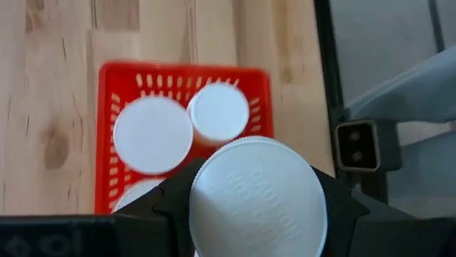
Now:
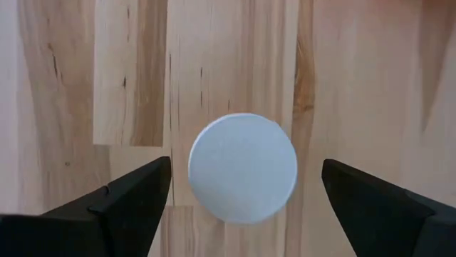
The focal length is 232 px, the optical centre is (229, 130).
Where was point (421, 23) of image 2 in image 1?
out of view
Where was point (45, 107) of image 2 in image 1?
out of view
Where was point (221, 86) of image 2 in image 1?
out of view
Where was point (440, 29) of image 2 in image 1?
out of view
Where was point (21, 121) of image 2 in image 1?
out of view
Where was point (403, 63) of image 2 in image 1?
out of view
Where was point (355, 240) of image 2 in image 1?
on the gripper
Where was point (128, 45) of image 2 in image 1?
out of view
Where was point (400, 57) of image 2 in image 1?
out of view
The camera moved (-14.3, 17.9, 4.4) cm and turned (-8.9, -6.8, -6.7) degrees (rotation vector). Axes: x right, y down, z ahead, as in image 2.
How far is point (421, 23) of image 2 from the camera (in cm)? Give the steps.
Same point in image 1: out of view, so can't triangulate
Estimated depth: about 17.0 cm
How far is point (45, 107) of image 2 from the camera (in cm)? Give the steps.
Same point in image 1: out of view, so can't triangulate
Estimated depth: about 14.1 cm
